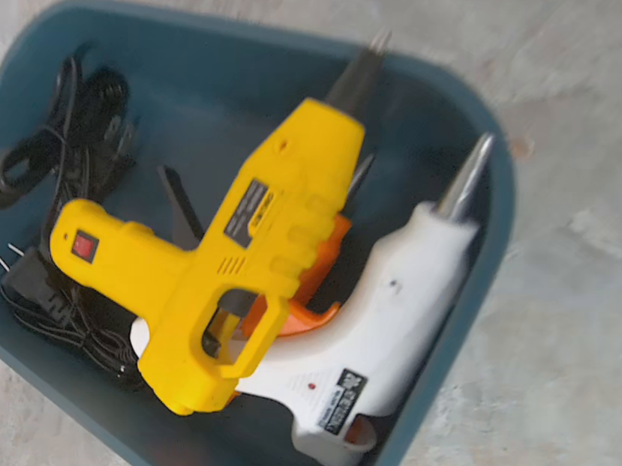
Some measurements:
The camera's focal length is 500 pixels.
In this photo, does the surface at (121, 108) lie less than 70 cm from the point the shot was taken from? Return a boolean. True
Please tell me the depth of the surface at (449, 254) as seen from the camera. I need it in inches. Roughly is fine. 7 in.
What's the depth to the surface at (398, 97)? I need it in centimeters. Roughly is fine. 20 cm.
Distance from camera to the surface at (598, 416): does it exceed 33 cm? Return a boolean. False
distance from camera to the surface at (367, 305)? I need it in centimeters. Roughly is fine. 19 cm.
